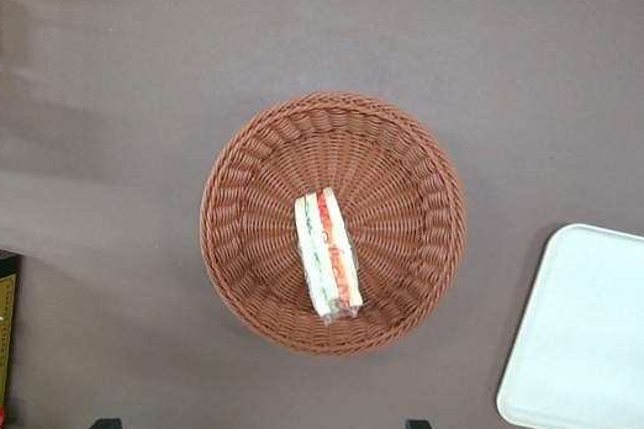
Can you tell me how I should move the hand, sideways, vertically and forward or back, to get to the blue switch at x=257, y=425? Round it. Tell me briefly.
I can't see the blue switch here.
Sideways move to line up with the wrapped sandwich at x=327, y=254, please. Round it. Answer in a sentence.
The TCP must translate sideways to align with the wrapped sandwich at x=327, y=254, by 4 centimeters to the right.
